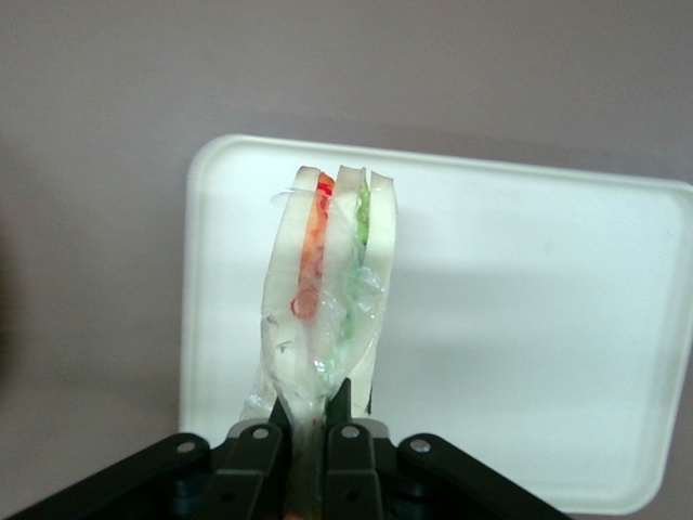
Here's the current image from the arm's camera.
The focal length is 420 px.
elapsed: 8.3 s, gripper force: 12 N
> Is the spot at 243,285 at less than 20 centimetres from the camera?
No.
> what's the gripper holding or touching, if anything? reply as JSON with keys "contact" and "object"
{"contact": true, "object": "sandwich in clear plastic wrap"}
> What is the distance between the camera and the wrapped sandwich seen at 325,314 (centimetres)? Just the number.
14.1
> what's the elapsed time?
The elapsed time is 8.3 s.
> Looking at this photo, what's the depth of the spot at 62,75 (centimetres)? Just the number.
27.8
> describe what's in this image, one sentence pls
A black two-fingered gripper is at a sandwich in clear plastic wrap, above a white tray on a plain greyish surface.
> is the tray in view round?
No, the tray is rectangular with rounded corners.
